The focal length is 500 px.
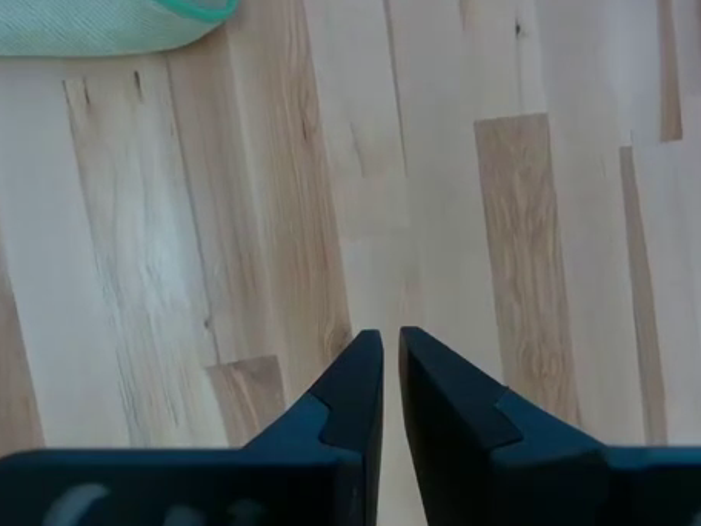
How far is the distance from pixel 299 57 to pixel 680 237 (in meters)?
0.257

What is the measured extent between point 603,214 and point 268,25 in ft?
0.736

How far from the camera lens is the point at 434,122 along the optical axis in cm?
28.4

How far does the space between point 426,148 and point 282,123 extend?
8.2 centimetres

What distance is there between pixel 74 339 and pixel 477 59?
0.272m

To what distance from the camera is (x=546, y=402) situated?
1.008 feet

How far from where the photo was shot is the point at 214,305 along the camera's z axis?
10.72 inches

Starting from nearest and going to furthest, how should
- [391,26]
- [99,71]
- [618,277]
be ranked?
[99,71] → [391,26] → [618,277]

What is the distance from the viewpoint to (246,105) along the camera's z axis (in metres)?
0.268

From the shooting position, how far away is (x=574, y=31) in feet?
0.961

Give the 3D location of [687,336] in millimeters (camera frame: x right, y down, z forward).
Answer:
(215, 47, 319)

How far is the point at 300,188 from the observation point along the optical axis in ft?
0.903

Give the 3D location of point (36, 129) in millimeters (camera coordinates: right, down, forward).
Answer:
(-163, -69, 252)

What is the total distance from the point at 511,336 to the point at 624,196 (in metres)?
0.111

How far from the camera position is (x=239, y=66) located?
266 mm

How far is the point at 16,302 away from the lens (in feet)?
0.841

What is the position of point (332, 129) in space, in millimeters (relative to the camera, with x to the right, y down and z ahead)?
(-10, -74, 276)

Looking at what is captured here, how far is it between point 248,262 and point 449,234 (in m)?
0.116

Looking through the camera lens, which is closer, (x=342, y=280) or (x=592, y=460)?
(x=592, y=460)

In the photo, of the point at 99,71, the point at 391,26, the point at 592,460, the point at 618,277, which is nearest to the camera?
the point at 592,460

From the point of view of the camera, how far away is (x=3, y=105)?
249mm

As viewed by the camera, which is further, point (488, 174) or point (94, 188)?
point (488, 174)
